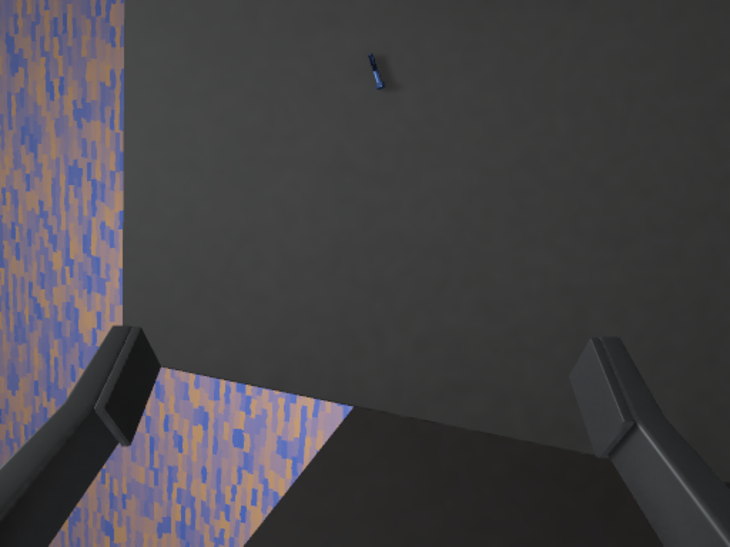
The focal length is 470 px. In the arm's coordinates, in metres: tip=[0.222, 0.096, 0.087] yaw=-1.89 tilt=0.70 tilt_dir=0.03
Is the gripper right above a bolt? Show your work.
Bolt: pixel (377, 73)
Spot straight below the gripper: (442, 276)
Gap right in the image ≈ -0.041 m
Gap up in the image ≈ 0.112 m
Image right, in the arm's axes = (cos(yaw), sin(yaw)) = (cos(-1.89), sin(-1.89)) = (-0.314, -0.949)
Image up, in the arm's axes = (-sin(yaw), cos(yaw)) = (0.949, -0.314)
Move = gap right × image right + gap up × image up = -0.041 × (-0.314, -0.949) + 0.112 × (0.949, -0.314) = (0.119, 0.004) m
Goal = tip + move = (0.222, 0.096) + (0.119, 0.004) = (0.341, 0.100) m
Distance to move = √(0.119² + 0.004²) = 0.119 m
Lined up (within 0.02 m)? 0.119 ≥ 0.02, so no
